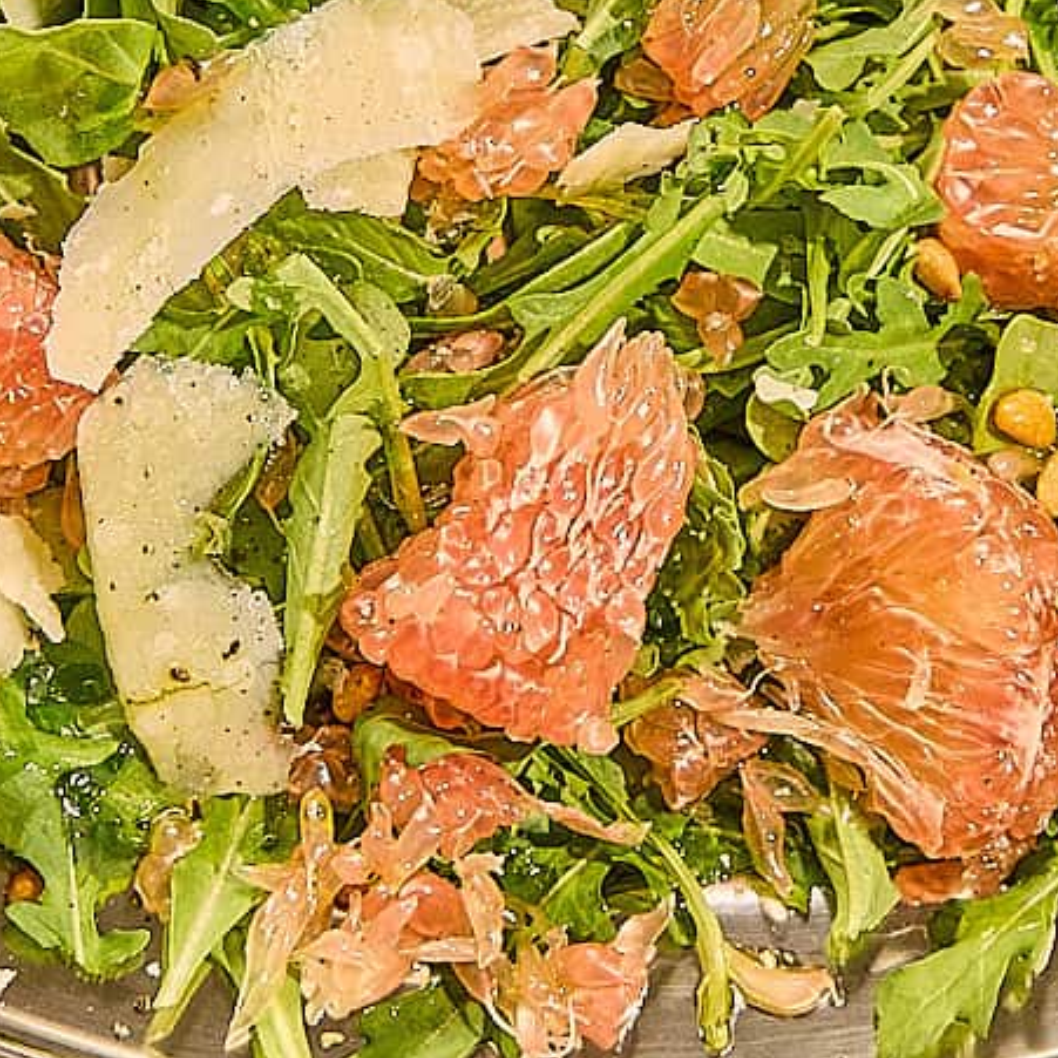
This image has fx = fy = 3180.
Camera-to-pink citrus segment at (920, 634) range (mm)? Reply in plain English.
Somewhere near 457 mm.

